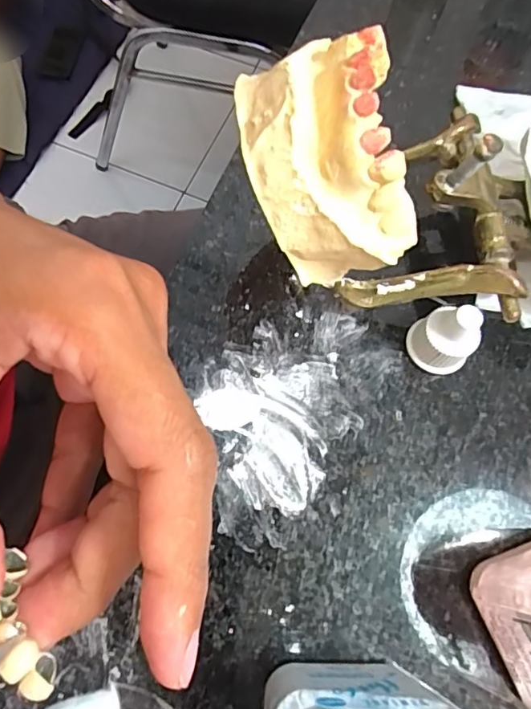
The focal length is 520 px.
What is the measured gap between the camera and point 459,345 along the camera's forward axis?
0.548 feet

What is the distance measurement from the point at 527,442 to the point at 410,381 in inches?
1.58

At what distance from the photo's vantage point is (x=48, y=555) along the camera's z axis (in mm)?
130

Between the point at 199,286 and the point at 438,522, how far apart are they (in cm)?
10.8

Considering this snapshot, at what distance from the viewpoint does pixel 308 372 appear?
0.18 meters

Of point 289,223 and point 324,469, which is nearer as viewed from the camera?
point 289,223

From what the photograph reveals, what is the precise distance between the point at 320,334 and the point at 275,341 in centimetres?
1.6

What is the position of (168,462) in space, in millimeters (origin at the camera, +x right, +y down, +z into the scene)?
(-20, 21, 103)

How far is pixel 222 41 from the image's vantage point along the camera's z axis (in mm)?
722

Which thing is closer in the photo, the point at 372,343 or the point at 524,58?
the point at 372,343

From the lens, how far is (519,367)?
0.18 m

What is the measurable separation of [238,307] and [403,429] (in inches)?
2.67

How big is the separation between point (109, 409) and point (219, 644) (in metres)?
0.08

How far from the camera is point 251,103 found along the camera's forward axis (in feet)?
0.41

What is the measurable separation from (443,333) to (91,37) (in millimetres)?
1443

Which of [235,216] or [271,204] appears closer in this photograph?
[271,204]

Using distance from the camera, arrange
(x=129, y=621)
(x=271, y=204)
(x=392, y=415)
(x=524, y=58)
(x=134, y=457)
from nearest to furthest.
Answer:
(x=134, y=457) → (x=271, y=204) → (x=129, y=621) → (x=392, y=415) → (x=524, y=58)

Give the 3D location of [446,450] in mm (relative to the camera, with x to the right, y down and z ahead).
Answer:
(57, 30, 175)

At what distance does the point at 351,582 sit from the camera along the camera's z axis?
159mm

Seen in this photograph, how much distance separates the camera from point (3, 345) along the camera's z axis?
0.364ft

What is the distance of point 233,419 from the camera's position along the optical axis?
0.559ft

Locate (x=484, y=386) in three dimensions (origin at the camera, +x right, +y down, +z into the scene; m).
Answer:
(0.072, 0.010, 0.182)

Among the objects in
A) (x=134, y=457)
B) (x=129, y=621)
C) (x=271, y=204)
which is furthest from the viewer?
(x=129, y=621)
